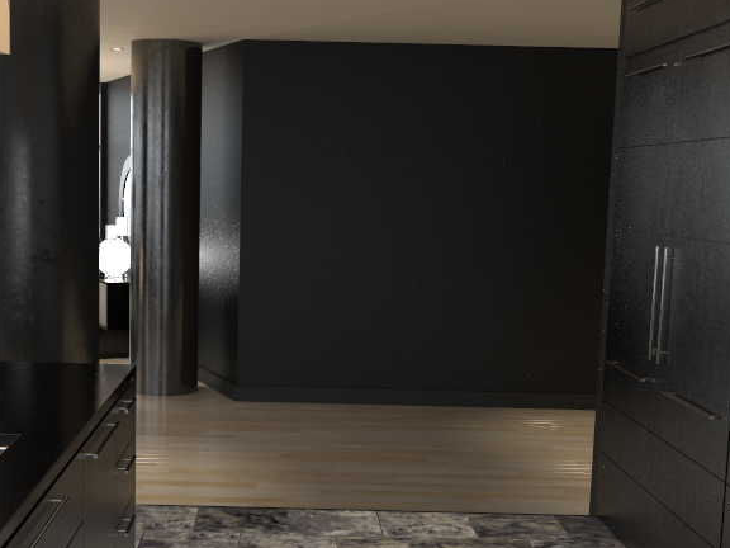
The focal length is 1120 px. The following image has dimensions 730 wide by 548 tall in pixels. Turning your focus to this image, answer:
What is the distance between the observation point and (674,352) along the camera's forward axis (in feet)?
13.7

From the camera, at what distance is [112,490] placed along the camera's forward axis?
3.21 m

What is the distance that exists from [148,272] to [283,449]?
2.23 meters

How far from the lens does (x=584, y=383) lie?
8.77 metres

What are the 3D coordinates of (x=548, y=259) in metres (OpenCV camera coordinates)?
(1.39, -0.10, 8.67)

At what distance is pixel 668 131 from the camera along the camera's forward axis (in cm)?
435

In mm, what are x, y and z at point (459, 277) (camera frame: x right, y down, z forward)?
(715, 29, 8634)

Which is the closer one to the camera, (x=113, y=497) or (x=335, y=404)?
(x=113, y=497)

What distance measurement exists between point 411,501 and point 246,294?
2968 mm

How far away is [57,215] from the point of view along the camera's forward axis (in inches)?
188

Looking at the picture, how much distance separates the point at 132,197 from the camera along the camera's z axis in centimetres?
867

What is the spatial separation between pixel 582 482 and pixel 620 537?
70.9 inches

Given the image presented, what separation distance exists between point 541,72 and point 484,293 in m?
1.69

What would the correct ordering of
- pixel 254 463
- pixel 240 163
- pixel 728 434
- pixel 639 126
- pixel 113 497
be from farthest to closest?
pixel 240 163, pixel 254 463, pixel 639 126, pixel 728 434, pixel 113 497

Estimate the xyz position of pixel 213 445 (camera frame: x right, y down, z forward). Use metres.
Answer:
(-0.97, 1.10, 7.09)

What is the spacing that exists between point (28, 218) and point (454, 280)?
177 inches

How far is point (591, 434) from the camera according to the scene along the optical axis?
7.88 metres

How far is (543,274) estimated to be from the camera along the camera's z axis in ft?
28.5

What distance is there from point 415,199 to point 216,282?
175 centimetres

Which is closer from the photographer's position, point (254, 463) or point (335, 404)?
point (254, 463)

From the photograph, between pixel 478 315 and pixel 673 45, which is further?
pixel 478 315

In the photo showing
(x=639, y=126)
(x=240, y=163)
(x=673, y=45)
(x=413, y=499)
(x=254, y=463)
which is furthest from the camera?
(x=240, y=163)

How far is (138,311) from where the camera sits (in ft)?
28.4
